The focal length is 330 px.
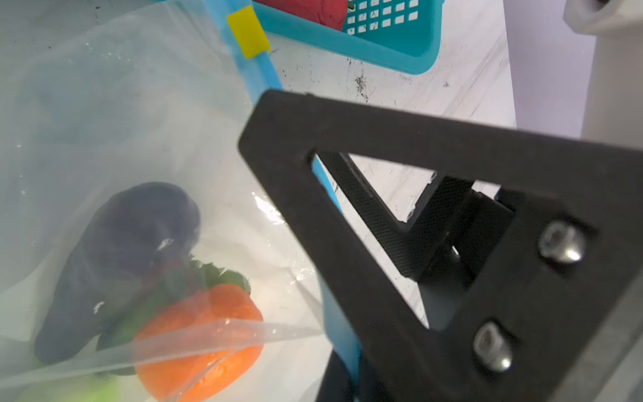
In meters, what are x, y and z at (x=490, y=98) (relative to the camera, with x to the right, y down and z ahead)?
(0.275, -0.155, 0.499)

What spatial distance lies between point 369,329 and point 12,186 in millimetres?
244

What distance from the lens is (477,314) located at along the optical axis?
2.53 inches

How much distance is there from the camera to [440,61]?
42.1cm

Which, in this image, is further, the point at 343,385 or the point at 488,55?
the point at 488,55

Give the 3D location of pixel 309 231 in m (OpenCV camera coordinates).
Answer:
(-0.002, 0.005, 0.071)

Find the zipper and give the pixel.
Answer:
[260,76]

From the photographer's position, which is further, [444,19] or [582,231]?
[444,19]

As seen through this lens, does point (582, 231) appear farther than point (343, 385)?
No

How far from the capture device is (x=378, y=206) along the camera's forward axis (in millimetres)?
143

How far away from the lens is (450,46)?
430mm

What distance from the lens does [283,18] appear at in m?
0.18

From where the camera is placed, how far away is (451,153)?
0.06 metres

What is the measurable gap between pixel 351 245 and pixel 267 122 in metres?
0.03

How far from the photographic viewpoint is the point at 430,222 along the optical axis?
0.14 m

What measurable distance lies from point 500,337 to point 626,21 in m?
0.09

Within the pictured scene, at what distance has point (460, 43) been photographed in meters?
0.44

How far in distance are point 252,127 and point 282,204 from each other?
0.057ft
